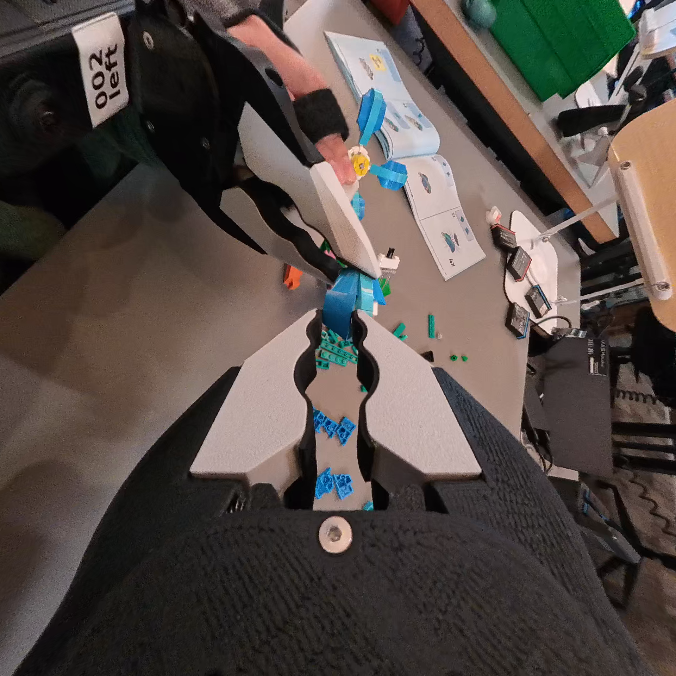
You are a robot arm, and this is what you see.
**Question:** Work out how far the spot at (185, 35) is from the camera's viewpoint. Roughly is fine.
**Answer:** approx. 12 cm

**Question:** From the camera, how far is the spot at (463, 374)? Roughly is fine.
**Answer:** approx. 40 cm

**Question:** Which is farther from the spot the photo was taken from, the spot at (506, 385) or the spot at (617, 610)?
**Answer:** the spot at (617, 610)

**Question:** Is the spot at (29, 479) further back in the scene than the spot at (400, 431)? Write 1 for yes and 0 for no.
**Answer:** 1

